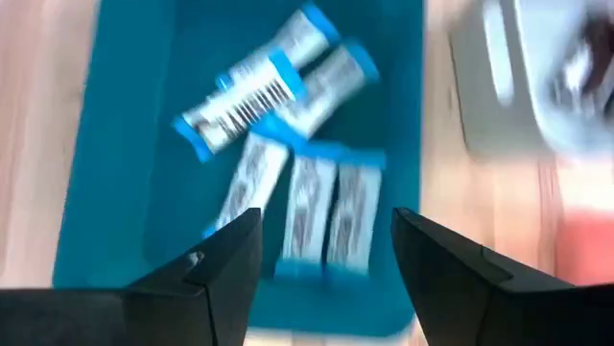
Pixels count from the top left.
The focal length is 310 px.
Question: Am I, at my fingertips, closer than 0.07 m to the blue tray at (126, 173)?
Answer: no

